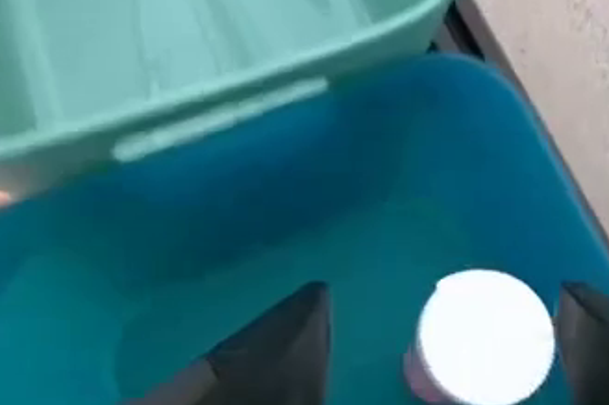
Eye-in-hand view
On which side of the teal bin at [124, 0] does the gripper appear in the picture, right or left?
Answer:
right
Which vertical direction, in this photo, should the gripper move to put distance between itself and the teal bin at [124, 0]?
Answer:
down
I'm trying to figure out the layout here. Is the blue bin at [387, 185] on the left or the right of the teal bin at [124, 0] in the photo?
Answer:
right
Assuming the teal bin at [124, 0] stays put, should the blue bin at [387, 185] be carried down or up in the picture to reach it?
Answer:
up
